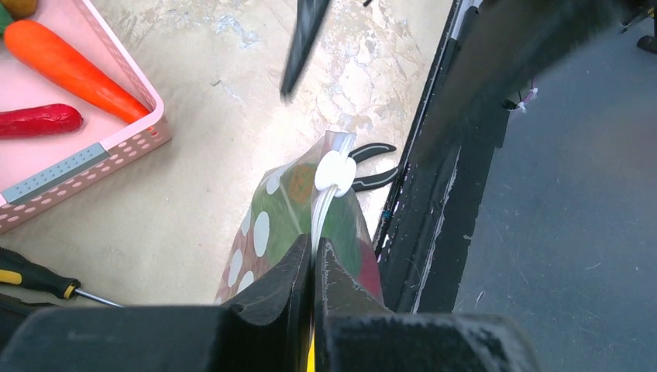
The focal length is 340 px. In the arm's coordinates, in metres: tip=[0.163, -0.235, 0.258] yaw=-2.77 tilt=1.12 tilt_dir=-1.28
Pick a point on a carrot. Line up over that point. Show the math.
Carrot: at (35, 46)
Going straight down, the gripper lands at: (316, 242)
Offset right in the picture: about -0.266 m
Offset up in the picture: about 0.210 m
Picture right, in the arm's axes = (cos(yaw), sin(yaw)) = (cos(-2.77), sin(-2.77)) = (-0.932, -0.363)
Picture up, in the arm's axes = (-sin(yaw), cos(yaw)) = (0.363, -0.932)
Move = offset right * picture right + offset up * picture up = -0.266 * (-0.932, -0.363) + 0.210 * (0.363, -0.932) = (0.324, -0.099) m
Target = tip + move = (0.163, -0.235) + (0.324, -0.099) = (0.487, -0.334) m
Length of the move = sqrt(0.324^2 + (-0.099)^2) = 0.339 m
Lined up already (within 0.02 m)? 0.339 >= 0.02, so no
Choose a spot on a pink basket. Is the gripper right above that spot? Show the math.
Pink basket: at (87, 151)
Going straight down, the gripper lands at: (316, 242)
Offset right in the picture: about -0.179 m
Offset up in the picture: about 0.089 m
Picture right, in the arm's axes = (cos(yaw), sin(yaw)) = (cos(-2.77), sin(-2.77)) = (-0.932, -0.363)
Picture up, in the arm's axes = (-sin(yaw), cos(yaw)) = (0.363, -0.932)
Move = offset right * picture right + offset up * picture up = -0.179 * (-0.932, -0.363) + 0.089 * (0.363, -0.932) = (0.199, -0.018) m
Target = tip + move = (0.163, -0.235) + (0.199, -0.018) = (0.362, -0.253) m
Length of the move = sqrt(0.199^2 + (-0.018)^2) = 0.200 m
Lined up (within 0.02 m)? 0.200 >= 0.02, so no
